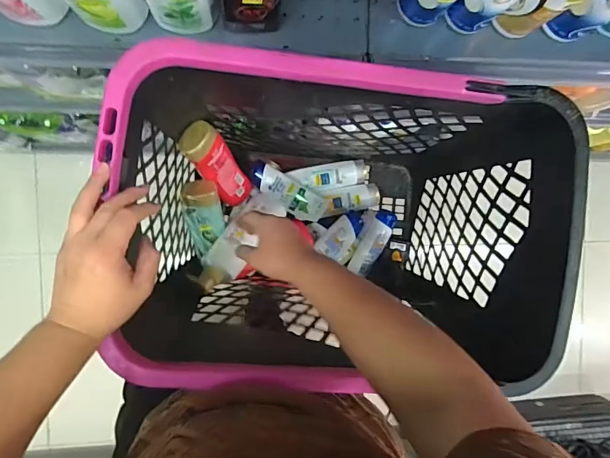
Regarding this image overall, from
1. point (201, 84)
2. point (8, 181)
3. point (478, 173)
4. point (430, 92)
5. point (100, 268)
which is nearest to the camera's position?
point (100, 268)

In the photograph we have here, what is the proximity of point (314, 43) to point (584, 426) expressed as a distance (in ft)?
4.901

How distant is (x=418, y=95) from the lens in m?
0.518

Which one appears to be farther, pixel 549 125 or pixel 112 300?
pixel 549 125

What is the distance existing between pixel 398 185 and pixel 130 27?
61.8 centimetres

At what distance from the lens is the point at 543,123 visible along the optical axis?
568mm

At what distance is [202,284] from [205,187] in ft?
0.547

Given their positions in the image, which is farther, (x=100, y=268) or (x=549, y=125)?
(x=549, y=125)

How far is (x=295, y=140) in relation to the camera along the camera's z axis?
0.824 metres

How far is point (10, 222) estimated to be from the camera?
1.339 meters

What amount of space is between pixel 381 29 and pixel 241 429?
53.4 cm

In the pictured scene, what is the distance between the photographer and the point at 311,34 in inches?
23.10

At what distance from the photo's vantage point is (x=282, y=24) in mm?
573

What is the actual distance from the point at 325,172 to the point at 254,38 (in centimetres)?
35.5

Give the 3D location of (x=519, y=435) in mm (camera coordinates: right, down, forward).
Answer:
(154, 149, 311)

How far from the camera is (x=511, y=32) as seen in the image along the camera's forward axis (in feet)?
2.031

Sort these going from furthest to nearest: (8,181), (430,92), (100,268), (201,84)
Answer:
(8,181) > (201,84) > (430,92) > (100,268)

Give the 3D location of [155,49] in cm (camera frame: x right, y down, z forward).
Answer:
(-15.9, -19.0, 45.6)

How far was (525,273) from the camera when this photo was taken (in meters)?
0.596

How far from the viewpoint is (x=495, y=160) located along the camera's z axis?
658 mm

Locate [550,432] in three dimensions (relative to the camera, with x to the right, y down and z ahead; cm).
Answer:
(80.7, 66.8, 141.4)

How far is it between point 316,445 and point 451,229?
1.790 ft

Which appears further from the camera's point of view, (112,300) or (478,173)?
(478,173)
